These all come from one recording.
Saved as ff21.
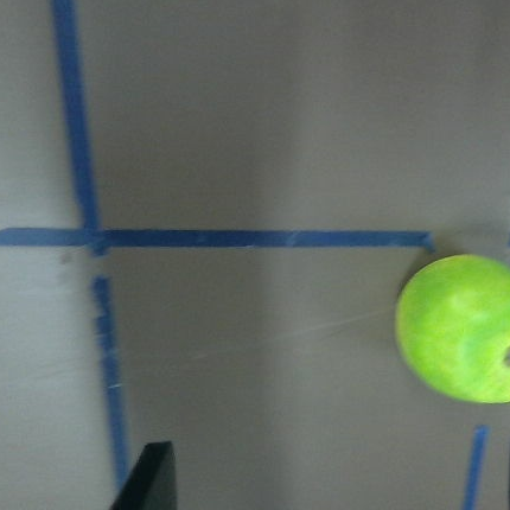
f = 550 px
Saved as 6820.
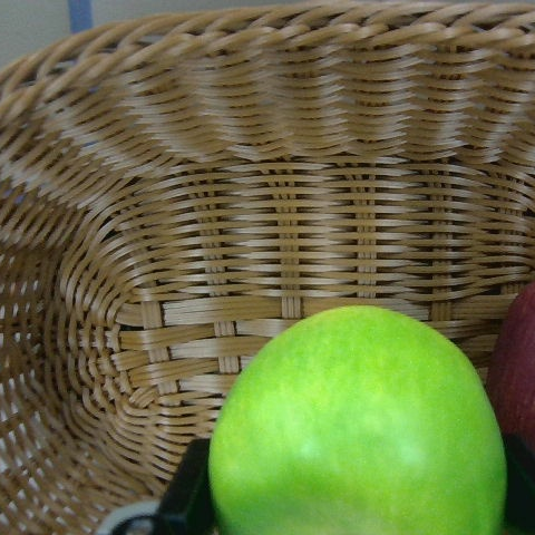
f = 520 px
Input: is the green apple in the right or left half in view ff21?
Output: Right.
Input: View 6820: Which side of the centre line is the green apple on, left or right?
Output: Right.
